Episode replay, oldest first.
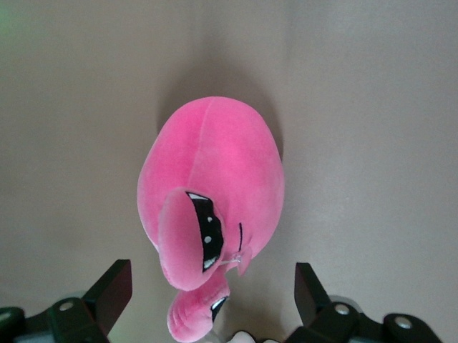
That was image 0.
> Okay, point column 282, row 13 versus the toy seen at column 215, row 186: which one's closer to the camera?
toy seen at column 215, row 186
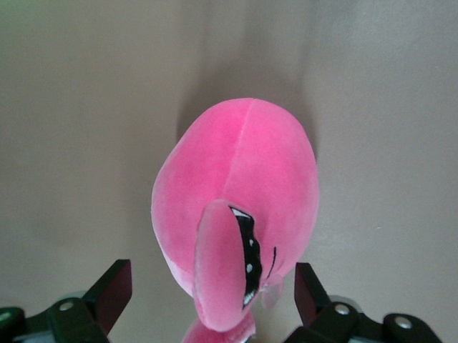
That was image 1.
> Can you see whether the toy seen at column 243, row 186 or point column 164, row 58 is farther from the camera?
point column 164, row 58
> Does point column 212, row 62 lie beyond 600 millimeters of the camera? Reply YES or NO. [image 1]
NO
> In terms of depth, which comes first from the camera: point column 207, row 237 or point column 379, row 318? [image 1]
point column 207, row 237
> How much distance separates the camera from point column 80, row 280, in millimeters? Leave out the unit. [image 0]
521
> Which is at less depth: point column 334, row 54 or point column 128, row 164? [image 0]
point column 334, row 54
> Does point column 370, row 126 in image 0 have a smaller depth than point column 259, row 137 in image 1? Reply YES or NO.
NO
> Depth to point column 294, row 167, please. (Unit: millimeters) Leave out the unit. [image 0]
313
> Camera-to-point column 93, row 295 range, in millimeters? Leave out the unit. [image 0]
116
